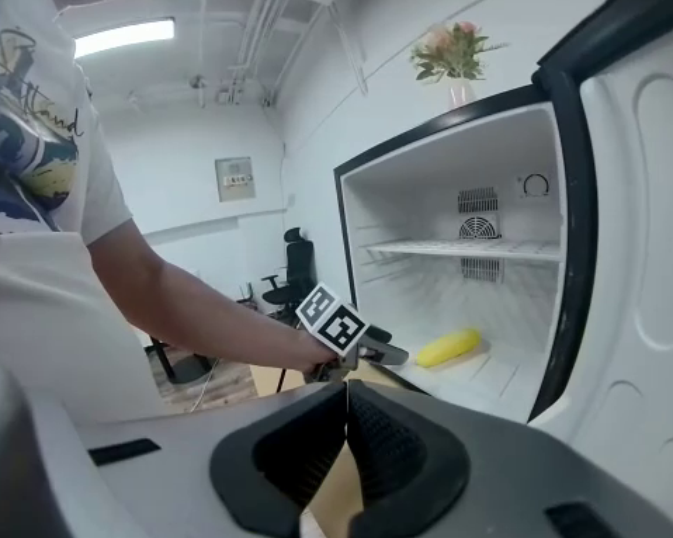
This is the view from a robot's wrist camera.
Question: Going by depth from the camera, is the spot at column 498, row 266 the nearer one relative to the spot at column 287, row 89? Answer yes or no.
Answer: yes

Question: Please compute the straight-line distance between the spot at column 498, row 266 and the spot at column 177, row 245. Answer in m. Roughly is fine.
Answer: 3.0 m

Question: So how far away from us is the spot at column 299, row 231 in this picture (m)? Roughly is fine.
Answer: 2.7 m

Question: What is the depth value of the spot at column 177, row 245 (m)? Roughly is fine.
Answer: 2.3 m

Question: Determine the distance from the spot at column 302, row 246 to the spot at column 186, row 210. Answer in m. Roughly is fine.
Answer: 1.5 m

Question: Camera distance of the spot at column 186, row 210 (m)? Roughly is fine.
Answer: 2.3 m

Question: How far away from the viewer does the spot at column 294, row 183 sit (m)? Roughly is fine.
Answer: 2.6 m

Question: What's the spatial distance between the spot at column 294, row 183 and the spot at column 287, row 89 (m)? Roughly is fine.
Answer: 1.2 m

